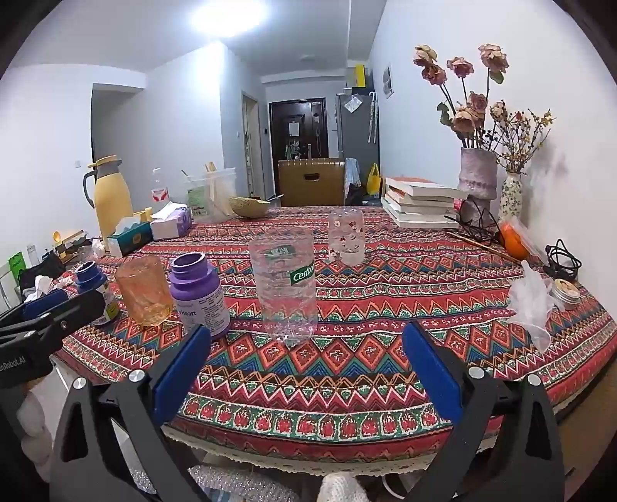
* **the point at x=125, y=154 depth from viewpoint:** 104 in.
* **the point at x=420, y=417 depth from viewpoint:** 6 in.
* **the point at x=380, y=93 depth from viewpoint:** 90 in.
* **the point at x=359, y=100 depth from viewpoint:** 102 in.
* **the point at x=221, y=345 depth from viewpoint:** 10 in.
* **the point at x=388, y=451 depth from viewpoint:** 5 in.
